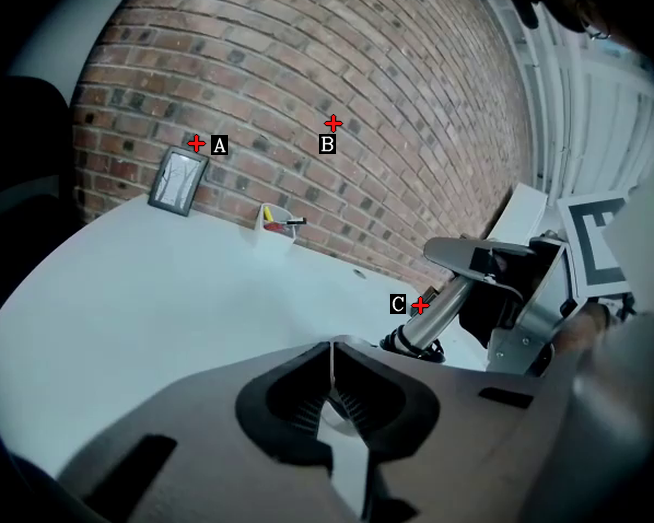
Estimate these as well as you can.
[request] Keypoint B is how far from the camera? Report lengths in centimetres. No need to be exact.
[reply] 37cm.
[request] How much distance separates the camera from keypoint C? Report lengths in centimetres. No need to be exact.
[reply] 51cm.
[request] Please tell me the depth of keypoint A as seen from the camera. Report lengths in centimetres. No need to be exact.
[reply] 29cm.
